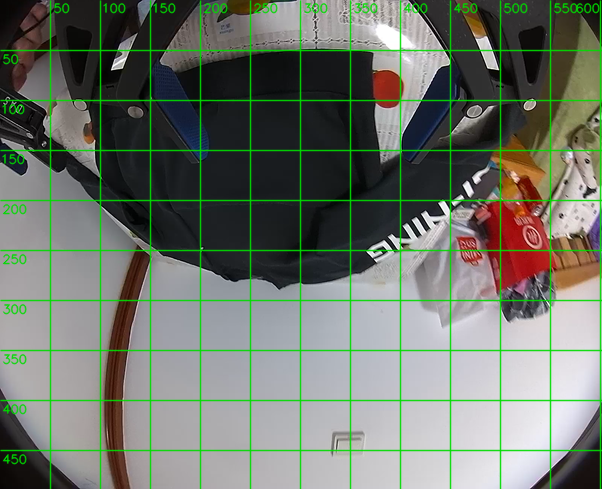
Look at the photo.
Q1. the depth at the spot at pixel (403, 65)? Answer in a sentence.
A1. From the viewpoint of this photo, the spot at pixel (403, 65) is 190 millimetres away.

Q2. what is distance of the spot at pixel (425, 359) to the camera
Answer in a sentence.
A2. The estimated depth of the spot at pixel (425, 359) from the camera is 541 millimetres.

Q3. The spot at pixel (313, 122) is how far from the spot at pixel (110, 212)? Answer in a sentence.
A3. The spot at pixel (313, 122) lies at a distance from the spot at pixel (110, 212) of about 648 millimetres.

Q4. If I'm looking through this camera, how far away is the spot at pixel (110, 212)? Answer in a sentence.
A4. The spot at pixel (110, 212) has a depth from the camera of 512 millimetres.

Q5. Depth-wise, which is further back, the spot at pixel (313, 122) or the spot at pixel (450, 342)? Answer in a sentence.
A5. Comparing how far the spot at pixel (313, 122) and the spot at pixel (450, 342) are from the camera, the farther is the spot at pixel (450, 342).

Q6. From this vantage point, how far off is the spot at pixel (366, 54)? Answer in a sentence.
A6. The spot at pixel (366, 54) has a depth from the camera of 177 millimetres.

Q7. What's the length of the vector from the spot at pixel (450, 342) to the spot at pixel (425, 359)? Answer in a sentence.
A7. The segment joining the spot at pixel (450, 342) and the spot at pixel (425, 359) has a length of 105 millimetres.

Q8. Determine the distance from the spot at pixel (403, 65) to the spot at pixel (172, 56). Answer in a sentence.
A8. The spot at pixel (403, 65) and the spot at pixel (172, 56) sit about 268 millimetres from each other.

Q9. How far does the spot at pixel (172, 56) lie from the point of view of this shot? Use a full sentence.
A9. The distance from the camera to the spot at pixel (172, 56) comes out to 185 millimetres.

